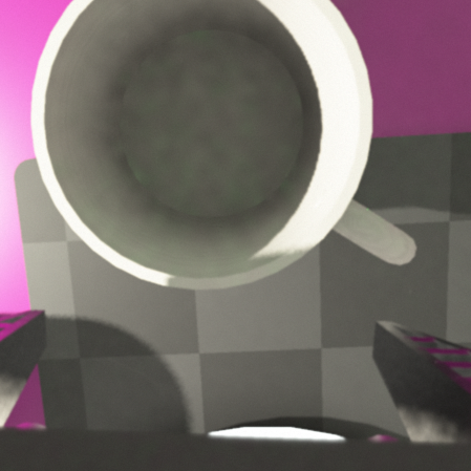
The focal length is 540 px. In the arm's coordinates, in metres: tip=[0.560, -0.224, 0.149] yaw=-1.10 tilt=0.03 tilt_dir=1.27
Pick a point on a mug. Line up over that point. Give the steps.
Mug: pixel (207, 119)
Spot straight below the gripper: (217, 233)
Gap right in the image ≈ -0.006 m
Gap up in the image ≈ 0.049 m
Image right, in the arm's axes = (cos(yaw), sin(yaw)) = (cos(-1.10), sin(-1.10)) = (0.454, -0.891)
Image up, in the arm's axes = (-sin(yaw), cos(yaw)) = (0.891, 0.454)
Move = gap right * image right + gap up * image up = -0.006 * (0.454, -0.891) + 0.049 * (0.891, 0.454) = (0.041, 0.028) m
New position = tip + move = (0.560, -0.224) + (0.041, 0.028) = (0.601, -0.196) m
Distance to move = sqrt(0.041^2 + 0.028^2) = 0.050 m
Lined up before the move (within 0.02 m)? 0.050 >= 0.02, so no
